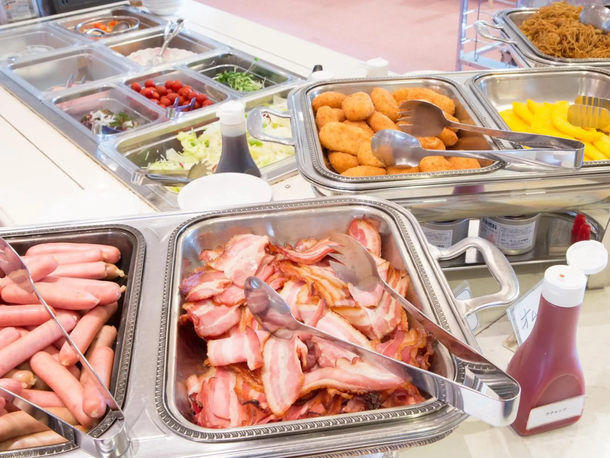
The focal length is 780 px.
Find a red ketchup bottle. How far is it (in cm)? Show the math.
Location: (556, 346)
Opposite edges: (536, 432), (581, 241)
Size in the image = sqrt((581 - 536)**2 + (432 - 241)**2) = 196 px
Physical size ~ 19.3 cm
Depth = focal length * physical size / size in the image = 780 * 19.3 / 196 = 76.8 cm
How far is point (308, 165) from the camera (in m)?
0.926
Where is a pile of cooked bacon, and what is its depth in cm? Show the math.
Location: (297, 361)
Opposite edges: (181, 319), (429, 338)
Size in the image = sqrt((429 - 181)**2 + (338 - 319)**2) = 249 px
Physical size ~ 22.3 cm
Depth = focal length * physical size / size in the image = 780 * 22.3 / 249 = 69.9 cm
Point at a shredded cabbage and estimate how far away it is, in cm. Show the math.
Location: (215, 145)
Opposite edges: (146, 167), (290, 131)
Size in the image = sqrt((290 - 146)**2 + (167 - 131)**2) = 148 px
Physical size ~ 24.8 cm
Depth = focal length * physical size / size in the image = 780 * 24.8 / 148 = 130.7 cm
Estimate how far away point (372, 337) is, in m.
0.726
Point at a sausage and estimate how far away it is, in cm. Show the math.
Location: (75, 246)
Opposite edges: (27, 249), (121, 253)
Size in the image = sqrt((121 - 27)**2 + (253 - 249)**2) = 94 px
Physical size ~ 9.3 cm
Depth = focal length * physical size / size in the image = 780 * 9.3 / 94 = 77.2 cm
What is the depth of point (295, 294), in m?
0.748
